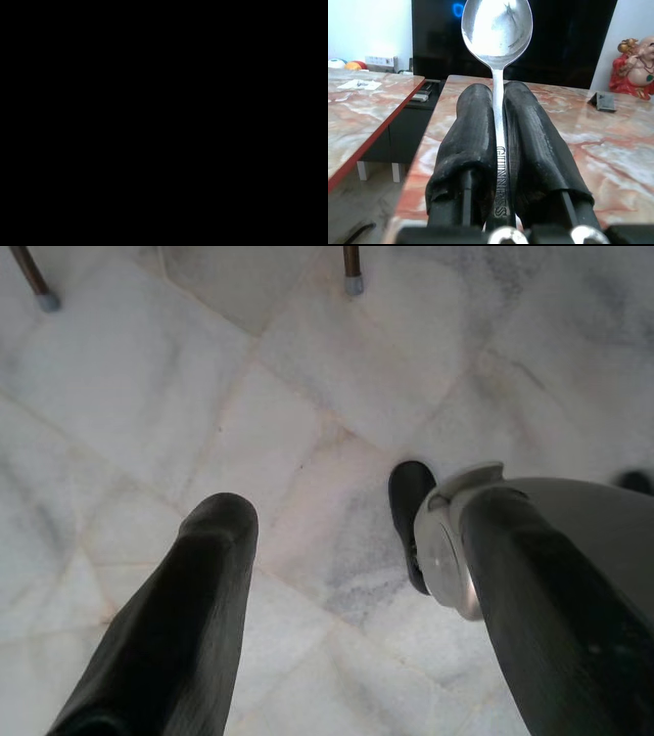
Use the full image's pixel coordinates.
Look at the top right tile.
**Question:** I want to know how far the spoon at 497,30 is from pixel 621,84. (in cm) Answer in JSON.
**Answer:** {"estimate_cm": 142.3}

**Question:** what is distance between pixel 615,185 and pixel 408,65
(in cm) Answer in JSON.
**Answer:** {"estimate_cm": 133.4}

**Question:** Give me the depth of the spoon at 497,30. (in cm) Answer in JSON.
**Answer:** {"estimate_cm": 11.6}

